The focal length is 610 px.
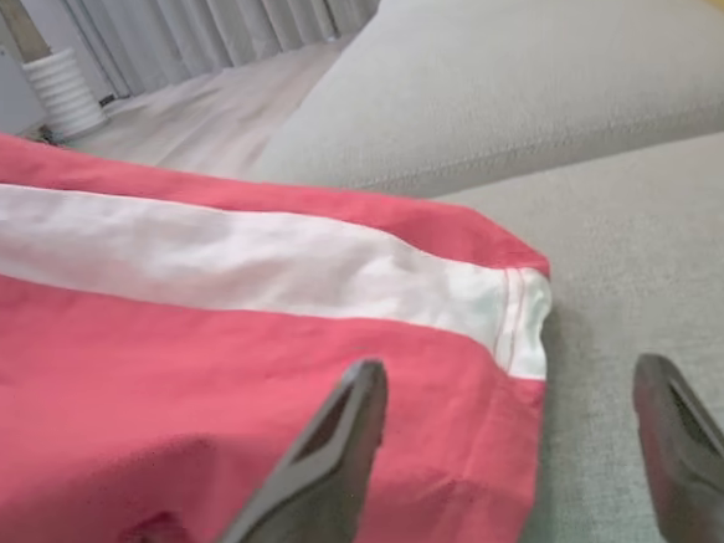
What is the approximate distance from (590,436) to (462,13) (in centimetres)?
82.9

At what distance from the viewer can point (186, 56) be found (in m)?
3.799

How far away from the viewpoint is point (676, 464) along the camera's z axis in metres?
0.074

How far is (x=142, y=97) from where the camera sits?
150.17 inches

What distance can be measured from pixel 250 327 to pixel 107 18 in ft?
13.294

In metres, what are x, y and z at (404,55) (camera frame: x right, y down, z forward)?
(0.054, -0.260, 0.772)

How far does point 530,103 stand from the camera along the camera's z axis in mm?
533

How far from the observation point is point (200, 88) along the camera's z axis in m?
3.464

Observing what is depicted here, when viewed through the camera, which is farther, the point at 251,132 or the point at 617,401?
the point at 251,132

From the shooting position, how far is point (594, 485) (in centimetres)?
15.2

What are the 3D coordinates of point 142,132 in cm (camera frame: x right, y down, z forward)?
(-91.1, -58.4, 293.8)

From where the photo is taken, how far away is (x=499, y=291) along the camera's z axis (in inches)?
7.37

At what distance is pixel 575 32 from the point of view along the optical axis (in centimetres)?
64.2

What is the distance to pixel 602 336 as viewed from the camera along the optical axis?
19.8cm

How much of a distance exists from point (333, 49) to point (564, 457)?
3.377 meters

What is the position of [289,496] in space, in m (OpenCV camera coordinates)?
(-0.009, 0.029, 0.081)

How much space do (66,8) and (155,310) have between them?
13.560 ft

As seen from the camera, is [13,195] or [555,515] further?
[13,195]

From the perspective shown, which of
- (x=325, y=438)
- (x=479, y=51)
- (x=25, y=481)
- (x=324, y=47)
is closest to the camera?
(x=325, y=438)

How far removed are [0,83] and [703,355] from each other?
3.118 metres

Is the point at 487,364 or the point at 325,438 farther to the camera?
the point at 487,364

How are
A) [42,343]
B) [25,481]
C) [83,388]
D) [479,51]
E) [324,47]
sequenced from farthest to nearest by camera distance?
[324,47]
[479,51]
[42,343]
[83,388]
[25,481]

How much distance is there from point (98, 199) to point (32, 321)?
43 millimetres
